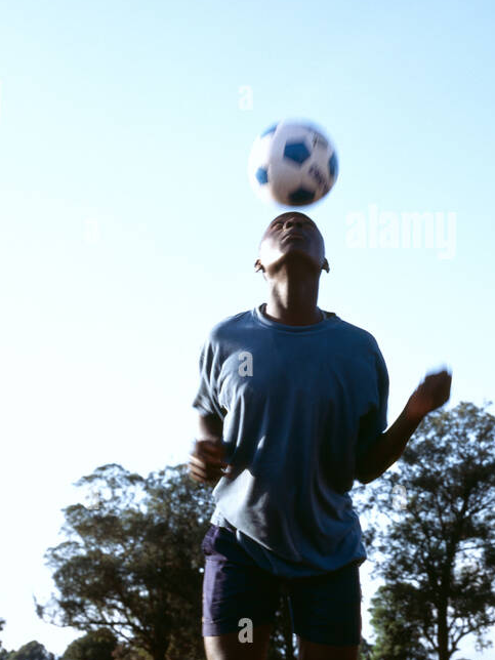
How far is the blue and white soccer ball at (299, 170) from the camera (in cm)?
369.1
